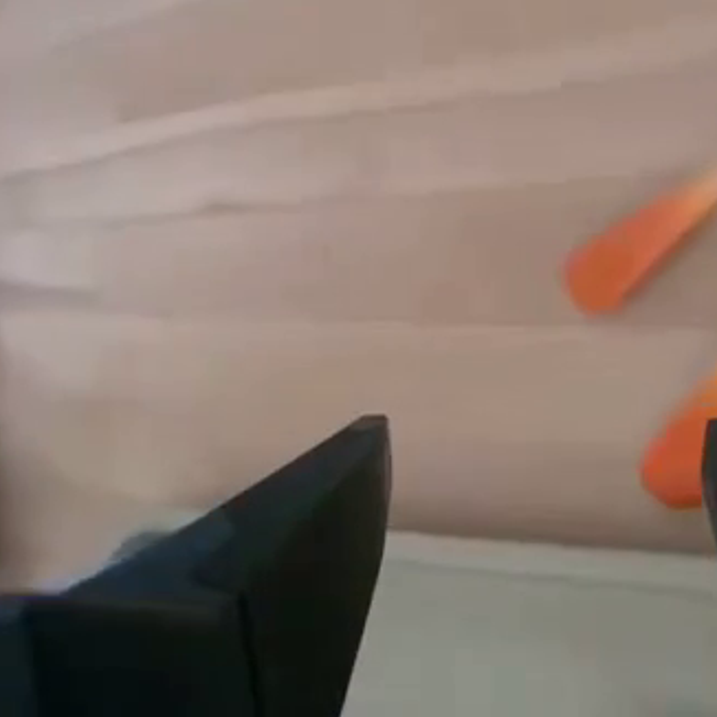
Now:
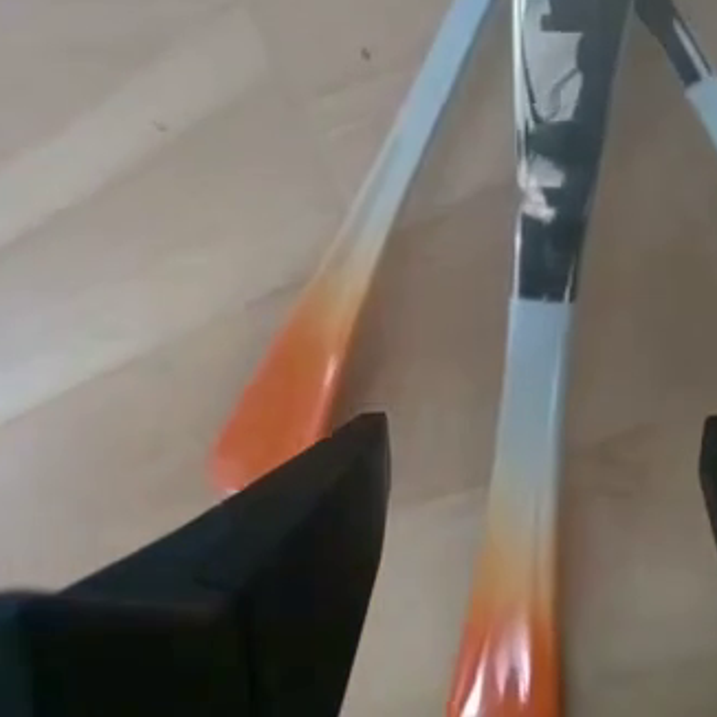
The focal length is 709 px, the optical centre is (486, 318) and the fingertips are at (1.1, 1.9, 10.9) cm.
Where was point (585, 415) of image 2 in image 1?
out of view
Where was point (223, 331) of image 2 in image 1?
[614, 187]
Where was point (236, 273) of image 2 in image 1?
[639, 157]
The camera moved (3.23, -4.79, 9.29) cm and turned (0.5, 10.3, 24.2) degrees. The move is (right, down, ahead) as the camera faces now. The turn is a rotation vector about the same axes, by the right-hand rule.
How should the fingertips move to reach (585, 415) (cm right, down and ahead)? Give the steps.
Same point in image 1: out of view, so can't triangulate
Estimated depth ≈ 12.0 cm
Right of the camera = (x − centre x) × depth / focal length = (585 − 486) × 12.0 / 709 = 1.7 cm
Down from the camera = (y − centre y) × depth / focal length = (415 − 318) × 12.0 / 709 = 1.6 cm
Offset = (right, down, depth) − fingertips = (1.7, 1.6, 12.0) − (1.1, 1.9, 10.9) = (0.6, -0.3, 1.1) cm
Would closing now pinch that exact spot? maybe
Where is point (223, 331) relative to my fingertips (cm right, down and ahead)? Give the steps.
Same point in image 1: (614, 187)
Lens distortion: small
Without the rotation = (614, 187) rotated by (-0.5, -10.3, -24.2) degrees = (426, 180)
Parallax in x = 426 − 223 = 203 px
Pixels from centre = 426 − 486 = -60 px
Depth = (focal length × move right − pixels from centre × move ahead) / parallax = (709 × 3.23 − (-60) × 9.29) / 203 = (2290.07 − (-557.4)) / 203 = 2847.47 / 203 = 14.0 cm
Right of the camera = (x − centre x) × depth / focal length = (223 − 486) × 14.0 / 709 = -5.2 cm
Down from the camera = (y − centre y) × depth / focal length = (331 − 318) × 14.0 / 709 = 0.3 cm
Offset = (right, down, depth) − fingertips = (-5.2, 0.3, 14.0) − (1.1, 1.9, 10.9) = (-6.3, -1.6, 3.1) cm
Would closing now pinch that exact spot? no
